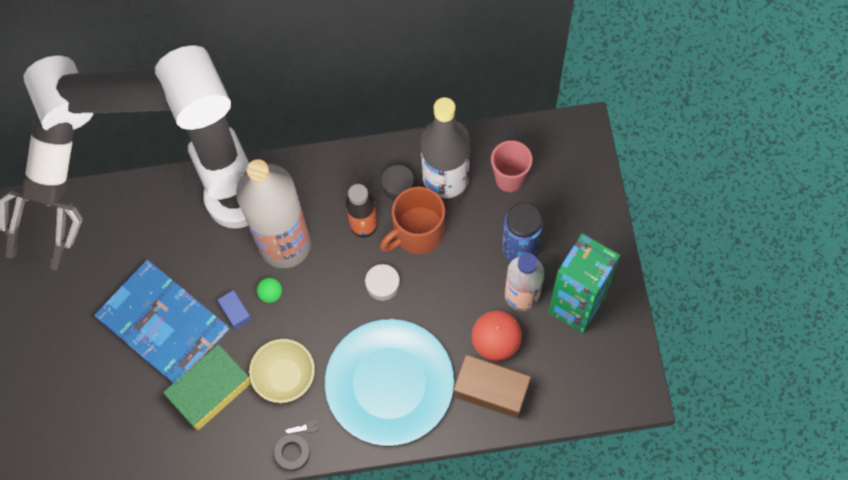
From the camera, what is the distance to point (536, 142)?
217.5cm

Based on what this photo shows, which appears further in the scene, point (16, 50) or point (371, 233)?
point (16, 50)

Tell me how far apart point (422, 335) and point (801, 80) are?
1.576 meters

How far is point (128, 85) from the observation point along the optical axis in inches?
70.41

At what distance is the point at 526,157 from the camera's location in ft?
6.872

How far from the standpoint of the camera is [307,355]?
79.59 inches

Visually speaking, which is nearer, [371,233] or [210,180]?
[210,180]

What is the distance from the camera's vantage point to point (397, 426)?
199.9 cm

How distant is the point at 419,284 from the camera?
2.091 m

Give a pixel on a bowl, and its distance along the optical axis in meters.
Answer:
(281, 370), 2.041 meters

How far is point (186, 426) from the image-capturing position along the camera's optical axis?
2017 millimetres

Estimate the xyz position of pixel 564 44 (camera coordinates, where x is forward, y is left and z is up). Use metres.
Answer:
(2.579, -0.286, 0.399)

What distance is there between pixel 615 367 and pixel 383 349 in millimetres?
375

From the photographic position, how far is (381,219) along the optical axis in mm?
2132

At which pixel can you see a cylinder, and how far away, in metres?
(382, 282), 2.070 metres

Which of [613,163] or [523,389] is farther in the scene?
[613,163]

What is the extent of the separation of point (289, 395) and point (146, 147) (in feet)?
3.060

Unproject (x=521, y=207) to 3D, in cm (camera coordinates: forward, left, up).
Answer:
(198.8, -15.3, 5.1)

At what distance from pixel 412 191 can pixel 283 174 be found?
0.847ft
